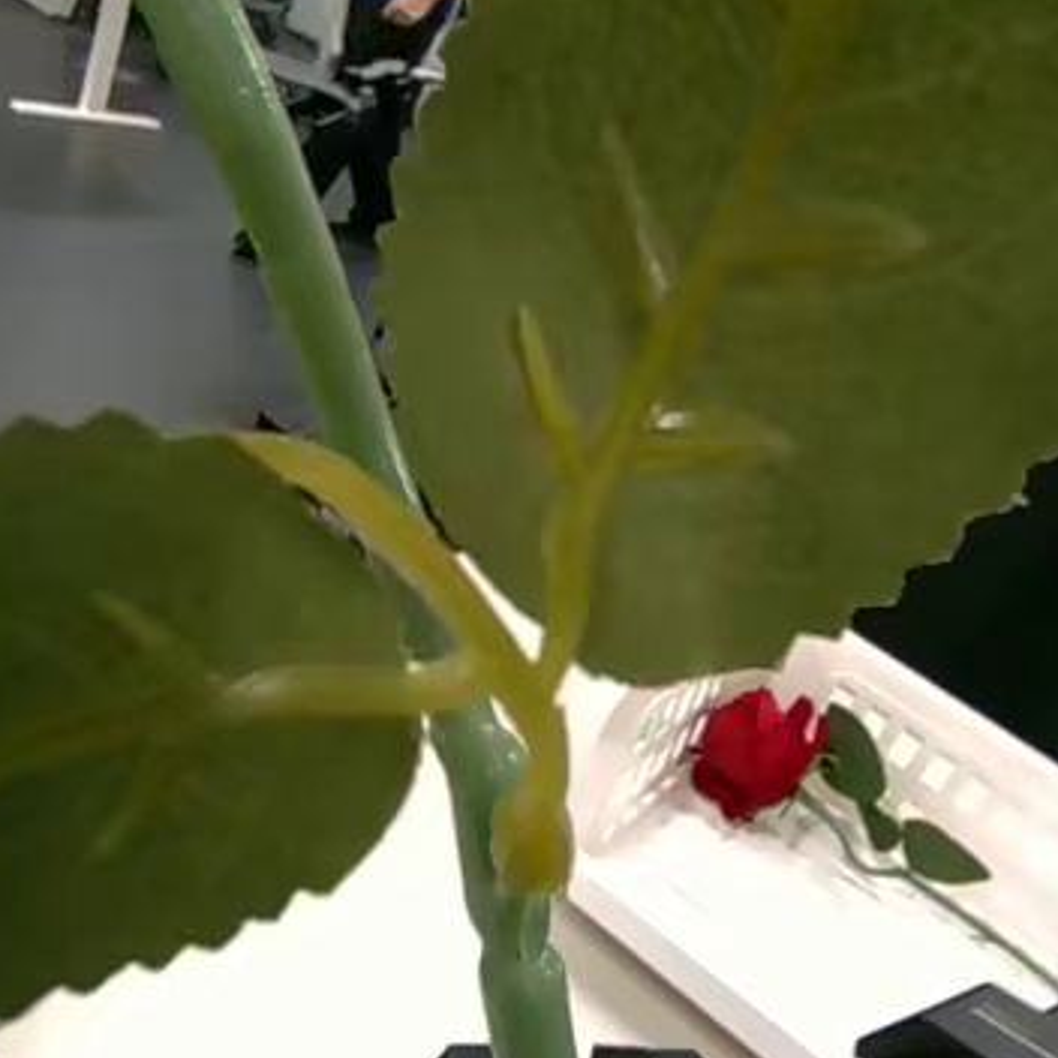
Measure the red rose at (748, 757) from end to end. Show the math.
True span ≈ 8.8 cm
Opposite edges: (711, 799), (801, 698)
Span in pixels = √((801 - 711)² + (799 - 698)²) = 135 px
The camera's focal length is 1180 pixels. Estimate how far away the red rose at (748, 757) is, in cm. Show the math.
Distance = focal length · true span / span in pixels = 1180 · 8.8 / 135 = 76.9 cm
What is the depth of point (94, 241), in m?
3.34
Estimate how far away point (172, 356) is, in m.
2.91
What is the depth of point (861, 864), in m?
0.73
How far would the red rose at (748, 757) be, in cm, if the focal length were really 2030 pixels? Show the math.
Distance = focal length · true span / span in pixels = 2030 · 8.8 / 135 = 132.3 cm
